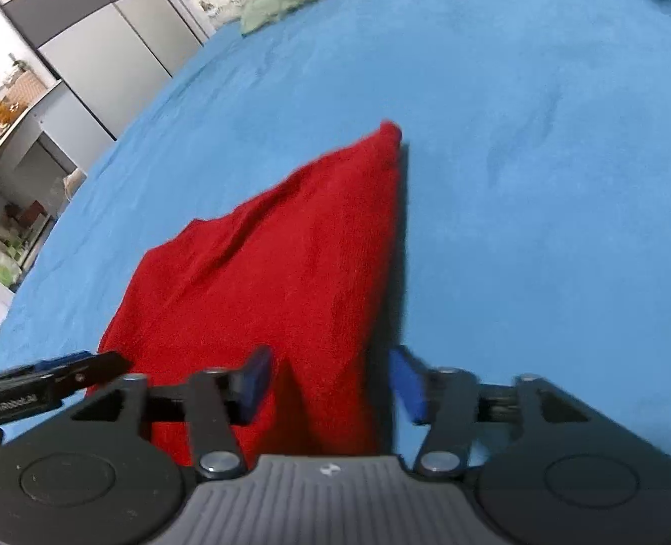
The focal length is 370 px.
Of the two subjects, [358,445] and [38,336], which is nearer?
[358,445]

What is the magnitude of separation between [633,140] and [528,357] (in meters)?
0.18

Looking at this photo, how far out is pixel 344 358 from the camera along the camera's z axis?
5.77 inches

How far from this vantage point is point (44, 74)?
919mm

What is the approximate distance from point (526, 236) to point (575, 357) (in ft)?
0.26

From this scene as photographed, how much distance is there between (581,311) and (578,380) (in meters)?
0.04

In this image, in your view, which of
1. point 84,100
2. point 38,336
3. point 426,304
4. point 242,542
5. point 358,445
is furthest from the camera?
point 84,100

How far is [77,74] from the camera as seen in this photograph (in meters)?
1.08

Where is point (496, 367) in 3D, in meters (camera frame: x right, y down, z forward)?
(0.075, 0.043, 0.159)

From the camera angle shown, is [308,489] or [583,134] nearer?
[308,489]

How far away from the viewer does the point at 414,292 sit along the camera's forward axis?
0.21 metres

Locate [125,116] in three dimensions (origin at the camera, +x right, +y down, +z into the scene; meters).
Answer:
(-0.888, -0.672, 1.314)

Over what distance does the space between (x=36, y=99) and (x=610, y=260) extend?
59.35 inches

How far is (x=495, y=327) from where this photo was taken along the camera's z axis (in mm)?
171

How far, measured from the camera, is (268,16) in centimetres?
99.0

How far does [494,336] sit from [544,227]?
0.251 ft

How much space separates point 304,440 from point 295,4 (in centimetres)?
123.2

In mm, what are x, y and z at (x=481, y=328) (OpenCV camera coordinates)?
(73, 28, 175)

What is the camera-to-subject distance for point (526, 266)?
0.18m

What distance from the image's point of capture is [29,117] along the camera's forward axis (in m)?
0.85

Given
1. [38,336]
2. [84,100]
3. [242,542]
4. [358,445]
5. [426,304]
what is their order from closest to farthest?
[242,542] < [358,445] < [426,304] < [38,336] < [84,100]

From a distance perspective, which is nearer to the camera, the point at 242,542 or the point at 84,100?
the point at 242,542

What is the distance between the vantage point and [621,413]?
0.377 ft
